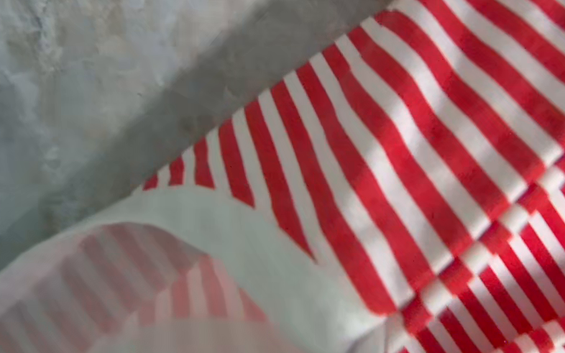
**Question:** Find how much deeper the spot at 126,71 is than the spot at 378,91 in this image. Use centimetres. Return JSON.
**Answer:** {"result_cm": 2.8}

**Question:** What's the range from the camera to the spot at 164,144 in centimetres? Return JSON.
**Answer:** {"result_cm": 15.8}

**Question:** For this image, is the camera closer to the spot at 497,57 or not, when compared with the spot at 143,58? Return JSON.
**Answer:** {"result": true}

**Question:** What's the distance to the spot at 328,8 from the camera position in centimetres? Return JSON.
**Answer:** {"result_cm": 14.6}

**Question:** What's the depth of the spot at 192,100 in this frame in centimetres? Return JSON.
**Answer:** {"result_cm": 15.4}

